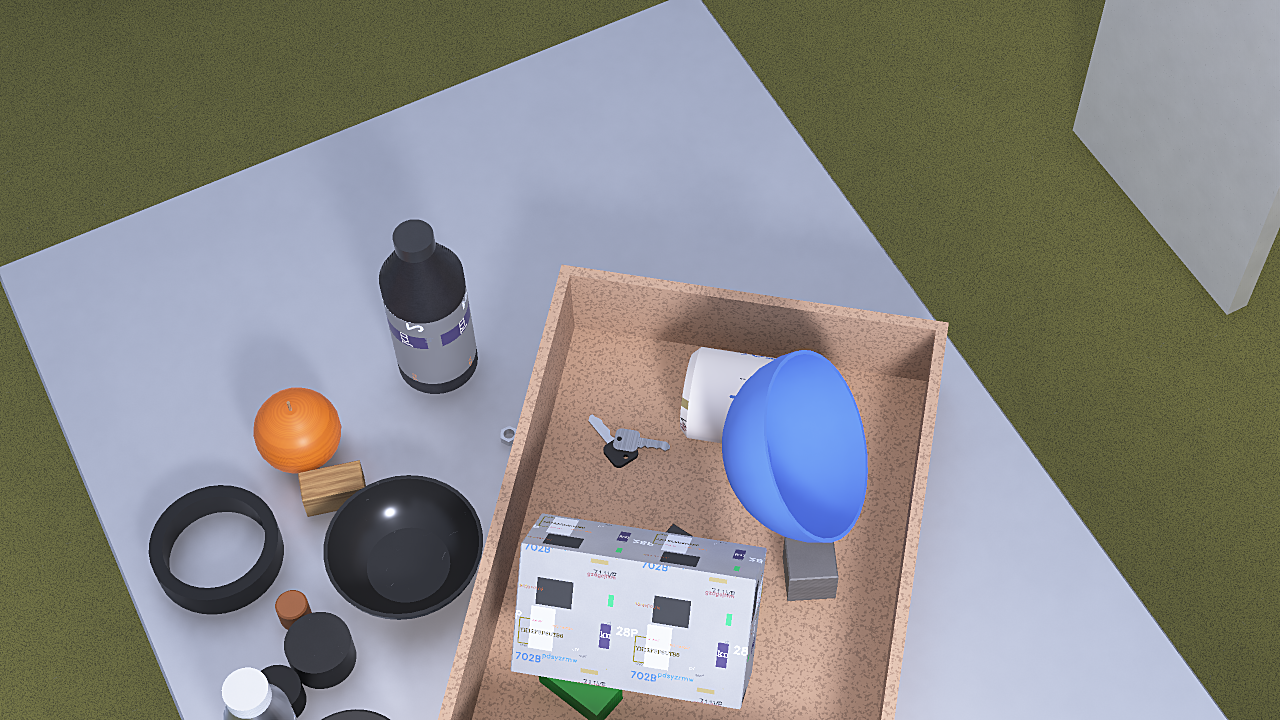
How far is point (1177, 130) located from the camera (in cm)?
257.7

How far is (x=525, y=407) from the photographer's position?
4.710ft

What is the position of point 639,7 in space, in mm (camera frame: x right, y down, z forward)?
(-1, -543, 2991)

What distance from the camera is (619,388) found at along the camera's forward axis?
1528mm

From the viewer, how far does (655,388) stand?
60.12 inches

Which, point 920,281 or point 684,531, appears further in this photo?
point 920,281

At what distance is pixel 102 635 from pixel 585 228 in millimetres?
1125

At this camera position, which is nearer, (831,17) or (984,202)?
(984,202)

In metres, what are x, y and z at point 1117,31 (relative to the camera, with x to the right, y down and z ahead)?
(0.642, -0.442, 2.613)

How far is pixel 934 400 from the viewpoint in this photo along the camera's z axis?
143.1cm

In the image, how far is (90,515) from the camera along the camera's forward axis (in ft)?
8.29

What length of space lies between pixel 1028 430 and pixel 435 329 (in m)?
1.30

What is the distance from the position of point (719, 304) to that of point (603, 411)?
4.89 inches

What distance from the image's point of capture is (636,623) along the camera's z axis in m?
1.31

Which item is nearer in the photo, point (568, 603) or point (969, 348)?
point (568, 603)

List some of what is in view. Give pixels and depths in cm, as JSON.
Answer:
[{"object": "bottle", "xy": [428, 311], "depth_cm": 143.7}]

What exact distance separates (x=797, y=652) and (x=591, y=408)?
0.26 metres

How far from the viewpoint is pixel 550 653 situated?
1.32 meters
